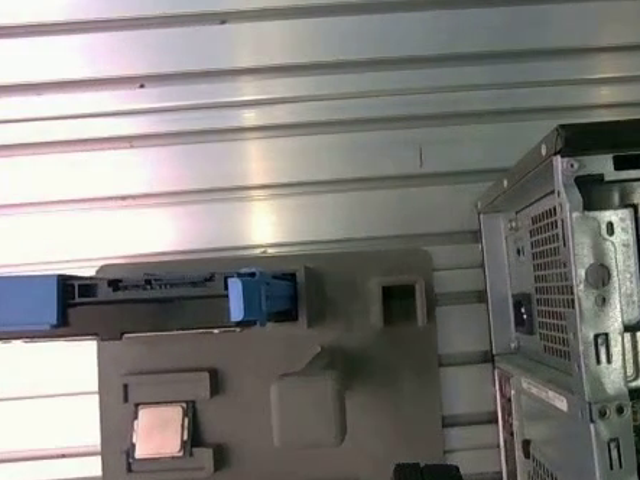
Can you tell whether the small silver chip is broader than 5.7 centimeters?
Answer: no
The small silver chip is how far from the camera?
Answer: 35.6 centimeters
